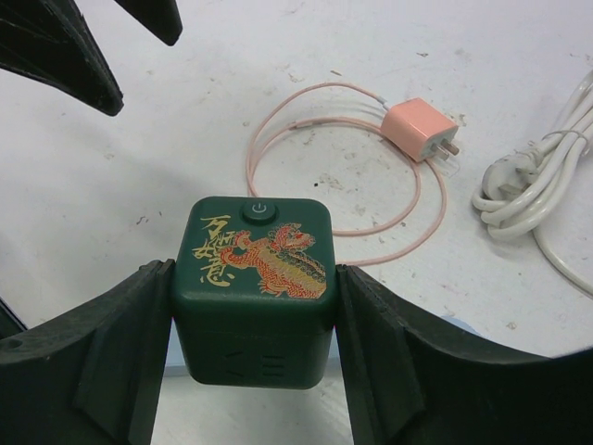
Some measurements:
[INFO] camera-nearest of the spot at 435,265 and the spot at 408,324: the spot at 408,324
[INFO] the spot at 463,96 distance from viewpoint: 381 millimeters
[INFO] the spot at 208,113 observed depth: 375 millimeters
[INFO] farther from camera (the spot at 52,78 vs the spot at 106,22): the spot at 106,22
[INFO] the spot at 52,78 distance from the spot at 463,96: 340 millimeters
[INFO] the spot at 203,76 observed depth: 407 millimeters
